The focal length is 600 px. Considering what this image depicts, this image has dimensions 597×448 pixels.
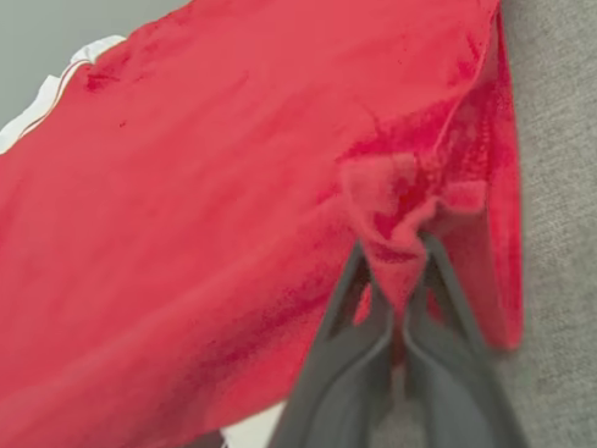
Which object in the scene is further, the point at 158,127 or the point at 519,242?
the point at 158,127

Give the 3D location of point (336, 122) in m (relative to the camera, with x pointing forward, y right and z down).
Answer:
(0.207, 0.014, -0.034)

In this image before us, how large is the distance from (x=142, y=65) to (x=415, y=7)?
190 millimetres

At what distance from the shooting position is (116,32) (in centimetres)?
73.6

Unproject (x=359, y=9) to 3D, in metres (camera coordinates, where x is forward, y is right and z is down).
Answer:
(0.240, 0.025, -0.086)

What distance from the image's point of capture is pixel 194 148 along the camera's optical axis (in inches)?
10.23

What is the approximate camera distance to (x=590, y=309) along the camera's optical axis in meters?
0.13

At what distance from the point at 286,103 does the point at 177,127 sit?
0.235ft

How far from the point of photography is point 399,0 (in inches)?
8.85

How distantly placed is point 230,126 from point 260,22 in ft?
0.22

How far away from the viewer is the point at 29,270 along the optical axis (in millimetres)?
305

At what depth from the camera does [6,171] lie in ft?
1.30

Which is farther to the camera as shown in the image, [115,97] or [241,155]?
[115,97]

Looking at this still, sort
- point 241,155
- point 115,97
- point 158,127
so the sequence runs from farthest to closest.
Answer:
point 115,97, point 158,127, point 241,155

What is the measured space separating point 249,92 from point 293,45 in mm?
27

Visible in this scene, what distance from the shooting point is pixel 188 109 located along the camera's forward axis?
284 millimetres

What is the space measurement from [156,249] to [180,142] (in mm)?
55

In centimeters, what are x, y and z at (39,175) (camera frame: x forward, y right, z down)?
(35.7, -14.3, -2.7)

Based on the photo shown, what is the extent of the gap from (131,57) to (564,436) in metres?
0.32

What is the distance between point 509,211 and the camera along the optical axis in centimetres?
15.5

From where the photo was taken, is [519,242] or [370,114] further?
[370,114]

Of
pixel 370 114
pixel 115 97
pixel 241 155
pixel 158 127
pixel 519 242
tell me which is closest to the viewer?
pixel 519 242

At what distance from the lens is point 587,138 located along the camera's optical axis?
152 mm
